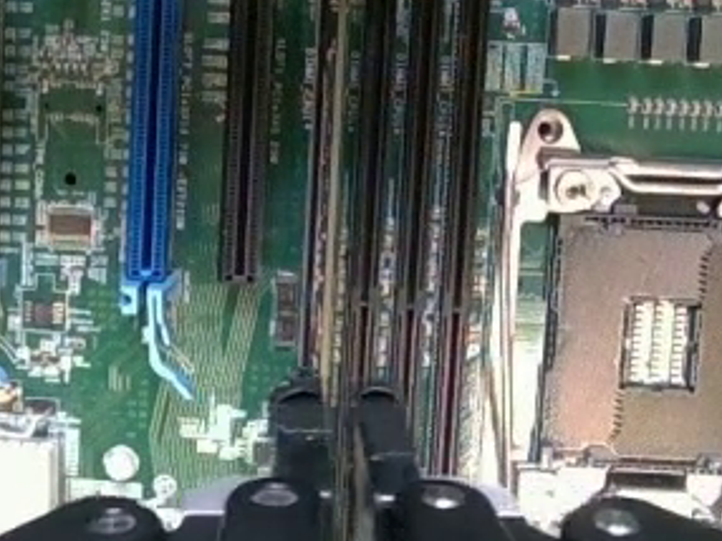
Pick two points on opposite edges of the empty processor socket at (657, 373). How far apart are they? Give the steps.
Physical size ≈ 5.5 cm
Edges: (650, 461), (670, 219)
Apparent size = √((670 - 650)² + (461 - 219)²) = 243 px
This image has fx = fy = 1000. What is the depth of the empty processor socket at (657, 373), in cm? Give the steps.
Depth = focal length · physical size / apparent size = 1000 · 5.5 / 243 = 22.6 cm
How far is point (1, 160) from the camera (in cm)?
22.7
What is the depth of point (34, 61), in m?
0.225
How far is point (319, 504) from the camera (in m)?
0.110
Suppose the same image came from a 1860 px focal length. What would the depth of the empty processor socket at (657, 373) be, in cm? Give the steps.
Depth = focal length · physical size / apparent size = 1860 · 5.5 / 243 = 42.1 cm
